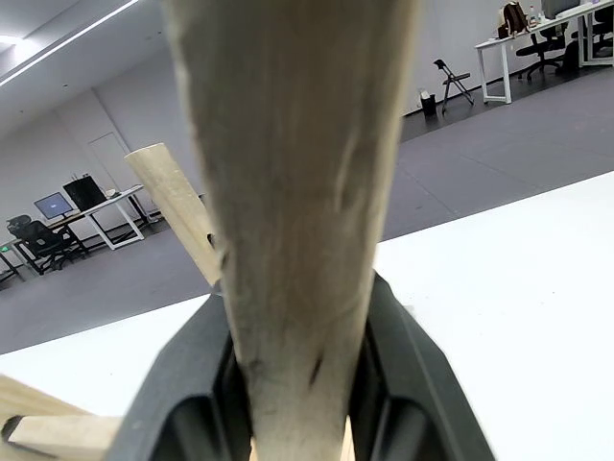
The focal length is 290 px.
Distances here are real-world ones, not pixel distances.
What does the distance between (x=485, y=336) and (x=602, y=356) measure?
0.07 meters

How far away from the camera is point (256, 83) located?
1.76 inches

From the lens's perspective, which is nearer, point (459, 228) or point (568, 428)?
point (568, 428)

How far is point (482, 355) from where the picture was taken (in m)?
0.23

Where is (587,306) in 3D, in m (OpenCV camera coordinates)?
(0.225, 0.047, 0.230)

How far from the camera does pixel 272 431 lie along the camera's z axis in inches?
2.59

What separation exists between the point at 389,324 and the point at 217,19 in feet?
0.20

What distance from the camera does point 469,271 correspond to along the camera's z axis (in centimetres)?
31.1

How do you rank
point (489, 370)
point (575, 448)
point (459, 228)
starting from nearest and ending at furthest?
point (575, 448) → point (489, 370) → point (459, 228)

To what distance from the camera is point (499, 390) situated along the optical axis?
20.4 centimetres

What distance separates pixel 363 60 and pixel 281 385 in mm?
62

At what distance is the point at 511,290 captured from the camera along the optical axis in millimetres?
271

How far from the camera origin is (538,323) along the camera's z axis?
23.5cm

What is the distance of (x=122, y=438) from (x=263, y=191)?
4.9 centimetres

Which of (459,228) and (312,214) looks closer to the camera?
(312,214)

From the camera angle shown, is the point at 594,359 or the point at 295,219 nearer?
the point at 295,219

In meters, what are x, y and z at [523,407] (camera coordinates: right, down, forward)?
(0.142, 0.104, 0.189)

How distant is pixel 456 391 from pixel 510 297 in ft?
0.87

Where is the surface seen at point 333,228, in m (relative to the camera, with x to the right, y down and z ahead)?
(0.005, -0.004, 0.053)

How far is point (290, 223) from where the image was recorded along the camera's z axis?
51mm

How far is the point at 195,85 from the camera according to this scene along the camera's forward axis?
4.9 cm

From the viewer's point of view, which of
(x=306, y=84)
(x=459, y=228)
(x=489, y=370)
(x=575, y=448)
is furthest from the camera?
(x=459, y=228)
